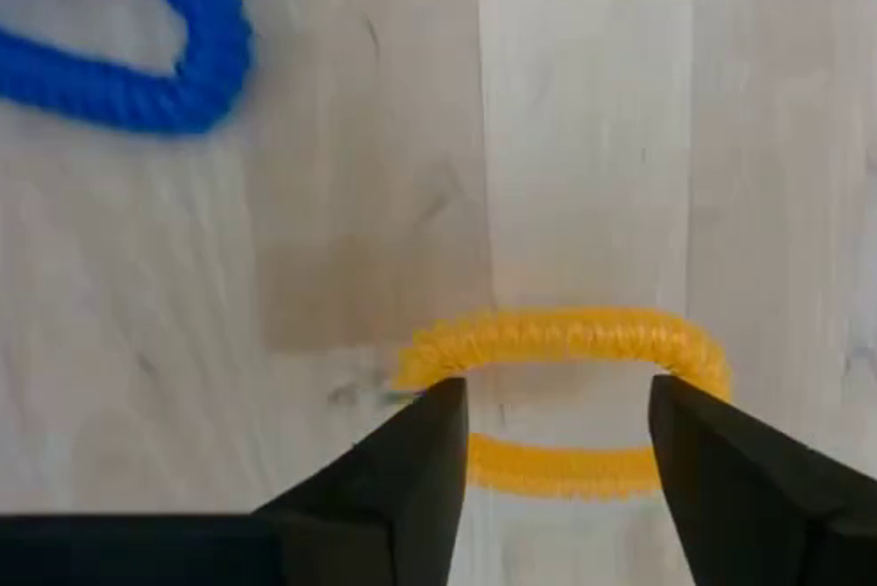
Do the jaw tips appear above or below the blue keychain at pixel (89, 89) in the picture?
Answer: The jaw tips appear below the blue keychain at pixel (89, 89) in the picture.
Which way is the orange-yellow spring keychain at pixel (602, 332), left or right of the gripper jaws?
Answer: Right!
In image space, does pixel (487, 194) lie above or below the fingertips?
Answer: In the picture, pixel (487, 194) is above the fingertips.
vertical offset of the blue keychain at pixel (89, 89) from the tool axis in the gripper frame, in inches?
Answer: It's 2.2 inches up.
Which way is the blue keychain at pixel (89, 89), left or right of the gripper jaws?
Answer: Left!
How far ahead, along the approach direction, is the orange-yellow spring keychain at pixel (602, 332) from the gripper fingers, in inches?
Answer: 0.8 inches forward.
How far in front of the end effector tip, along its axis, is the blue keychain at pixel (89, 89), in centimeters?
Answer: 0.7 centimeters ahead.
